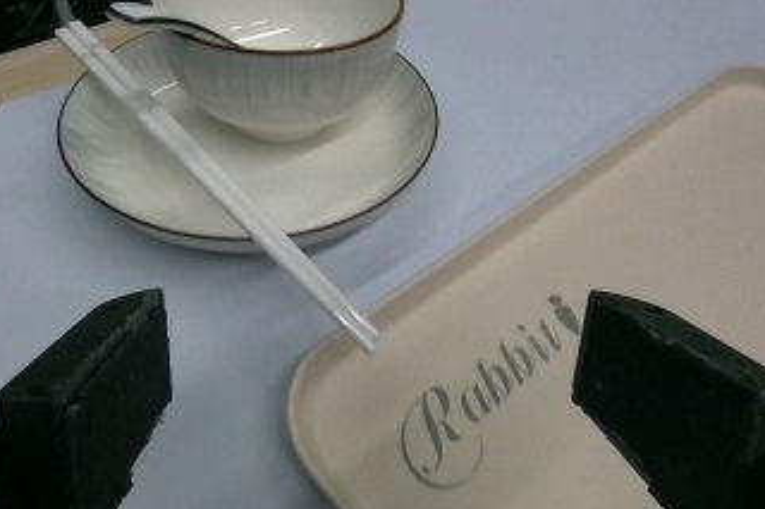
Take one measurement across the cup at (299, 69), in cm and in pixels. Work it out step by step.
Physical size: about 9.2 cm
Edges: (173, 69), (383, 69)
Apparent size = 383 - 173 = 210 px
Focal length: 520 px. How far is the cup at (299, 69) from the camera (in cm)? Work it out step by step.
Depth = focal length * physical size / apparent size = 520 * 9.2 / 210 = 22.8 cm
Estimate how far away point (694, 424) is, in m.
0.071
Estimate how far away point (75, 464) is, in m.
0.064
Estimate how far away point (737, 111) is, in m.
0.314
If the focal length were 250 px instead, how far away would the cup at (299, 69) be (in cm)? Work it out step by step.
Depth = focal length * physical size / apparent size = 250 * 9.2 / 210 = 11.0 cm
